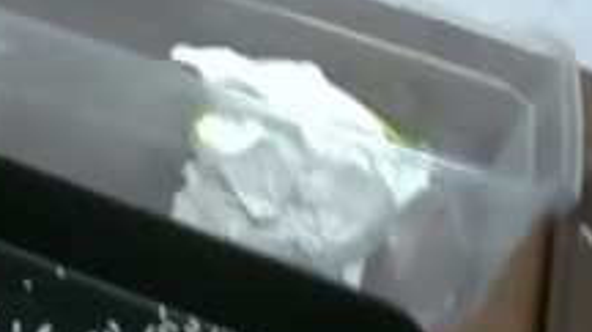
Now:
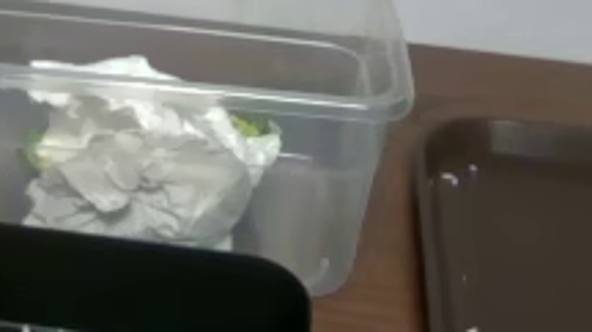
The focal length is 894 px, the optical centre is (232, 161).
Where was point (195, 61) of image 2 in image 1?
[365, 76]
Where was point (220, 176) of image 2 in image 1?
[368, 207]
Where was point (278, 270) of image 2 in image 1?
[408, 321]
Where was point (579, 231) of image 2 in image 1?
out of view
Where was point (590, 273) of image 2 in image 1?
out of view
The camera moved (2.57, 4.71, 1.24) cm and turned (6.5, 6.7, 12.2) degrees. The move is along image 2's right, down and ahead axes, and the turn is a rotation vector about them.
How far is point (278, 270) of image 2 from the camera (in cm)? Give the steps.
Same point in image 1: (408, 321)
Lens distortion: small
Corrected for the turn = (408, 321) rotated by (-6.5, -6.7, -12.2) degrees = (346, 393)
Shift in y = 393 - 270 = 123 px
Pixels from centre = 393 - 161 = 232 px
Depth = (focal length · move down - pixels from centre · move ahead) / shift = (894 · 4.71 - 232 · 1.24) / 123 = (4210.74 - 287.68) / 123 = 3923.06 / 123 = 31.9 cm
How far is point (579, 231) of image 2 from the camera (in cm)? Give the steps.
Same point in image 1: out of view, so can't triangulate
Depth by eye ≈ 42.7 cm
